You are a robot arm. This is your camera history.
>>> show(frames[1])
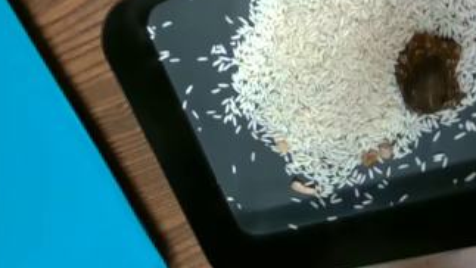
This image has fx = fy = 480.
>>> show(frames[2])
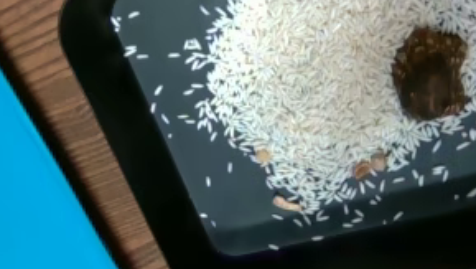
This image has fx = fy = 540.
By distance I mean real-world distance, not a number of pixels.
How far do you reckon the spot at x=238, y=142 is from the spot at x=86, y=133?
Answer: approximately 9 cm
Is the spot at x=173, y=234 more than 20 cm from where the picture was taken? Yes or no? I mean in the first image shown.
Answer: yes
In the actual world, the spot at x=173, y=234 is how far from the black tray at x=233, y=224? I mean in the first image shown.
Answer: approximately 5 cm
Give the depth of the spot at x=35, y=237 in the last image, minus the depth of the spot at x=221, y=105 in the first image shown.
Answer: 5 cm
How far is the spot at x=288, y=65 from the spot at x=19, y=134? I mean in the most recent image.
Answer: approximately 17 cm
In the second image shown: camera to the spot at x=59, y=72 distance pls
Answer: approximately 30 cm
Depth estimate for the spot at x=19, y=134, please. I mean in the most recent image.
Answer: approximately 32 cm
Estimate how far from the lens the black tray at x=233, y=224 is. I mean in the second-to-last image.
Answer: approximately 33 cm
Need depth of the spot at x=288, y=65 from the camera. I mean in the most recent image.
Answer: approximately 27 cm
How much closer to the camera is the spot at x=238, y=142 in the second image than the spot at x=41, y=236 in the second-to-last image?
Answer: 8 cm
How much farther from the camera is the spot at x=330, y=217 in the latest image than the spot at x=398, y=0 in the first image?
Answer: 5 cm
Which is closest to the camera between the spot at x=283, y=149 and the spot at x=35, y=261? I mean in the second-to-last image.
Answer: the spot at x=283, y=149
